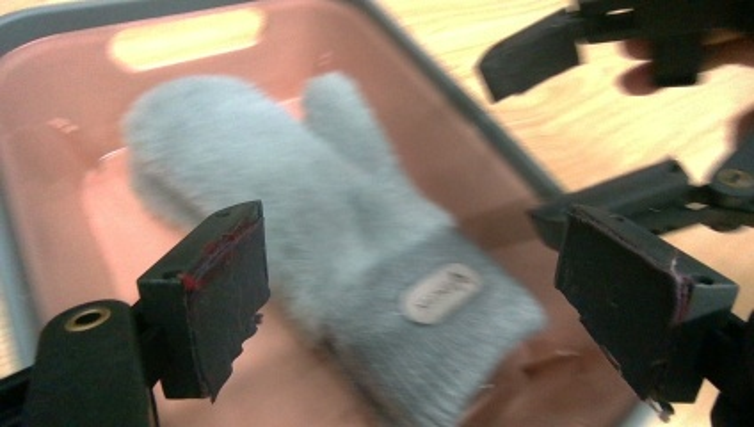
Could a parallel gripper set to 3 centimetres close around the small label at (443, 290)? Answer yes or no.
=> Yes
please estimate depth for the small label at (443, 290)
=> 0.156 metres
